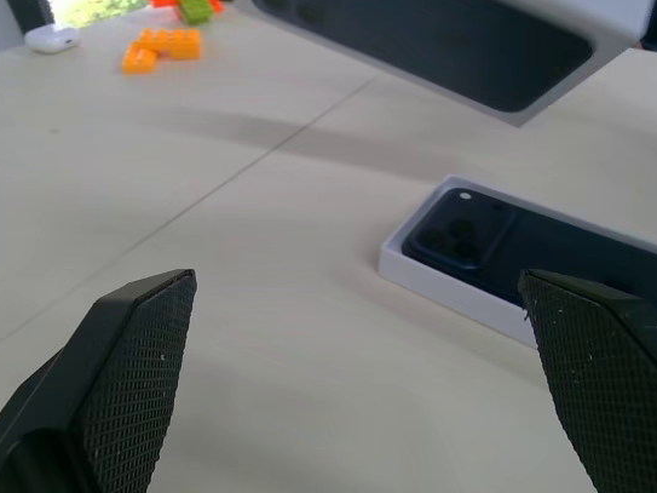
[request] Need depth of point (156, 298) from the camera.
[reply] approx. 8.0 centimetres
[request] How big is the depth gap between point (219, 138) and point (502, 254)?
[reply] approx. 11.9 centimetres
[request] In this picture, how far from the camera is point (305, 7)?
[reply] approx. 22.5 centimetres
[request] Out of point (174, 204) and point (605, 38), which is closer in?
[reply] point (605, 38)
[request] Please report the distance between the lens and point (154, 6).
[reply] approx. 57.1 centimetres
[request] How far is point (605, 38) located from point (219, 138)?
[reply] approx. 26.3 centimetres
